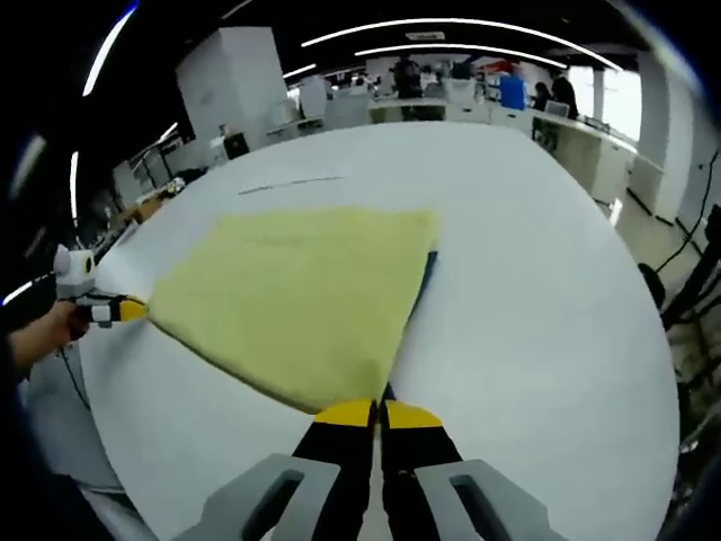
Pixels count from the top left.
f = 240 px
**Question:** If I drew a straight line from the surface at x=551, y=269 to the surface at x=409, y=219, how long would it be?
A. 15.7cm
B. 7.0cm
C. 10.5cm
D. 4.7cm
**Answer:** A

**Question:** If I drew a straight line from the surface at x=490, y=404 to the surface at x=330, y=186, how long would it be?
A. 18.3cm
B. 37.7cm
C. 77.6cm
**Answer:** B

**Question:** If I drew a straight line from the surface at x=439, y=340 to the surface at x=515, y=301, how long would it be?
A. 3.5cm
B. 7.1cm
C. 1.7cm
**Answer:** B

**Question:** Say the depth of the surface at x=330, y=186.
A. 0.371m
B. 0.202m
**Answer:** A

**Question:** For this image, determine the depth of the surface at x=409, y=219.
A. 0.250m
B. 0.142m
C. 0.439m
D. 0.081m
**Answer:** A

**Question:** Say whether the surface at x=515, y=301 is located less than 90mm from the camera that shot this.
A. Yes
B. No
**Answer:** B

